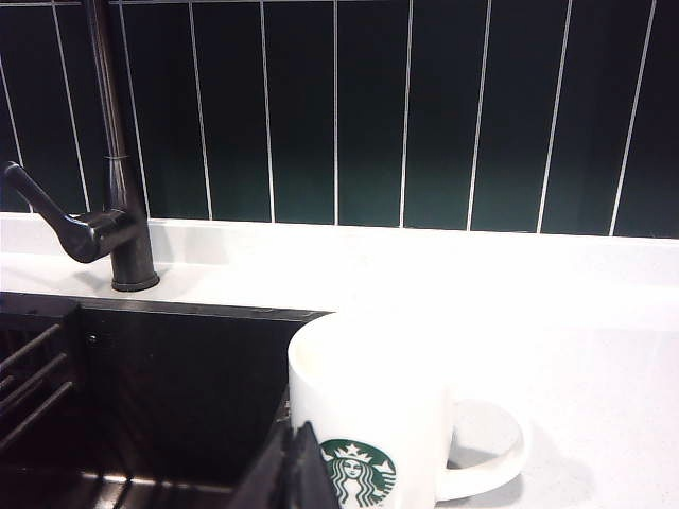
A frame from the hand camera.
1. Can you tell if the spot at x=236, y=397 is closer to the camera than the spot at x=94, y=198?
yes
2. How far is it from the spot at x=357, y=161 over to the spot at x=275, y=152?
95 mm
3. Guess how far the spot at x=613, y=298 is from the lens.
524 mm
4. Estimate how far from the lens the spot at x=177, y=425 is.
502 mm
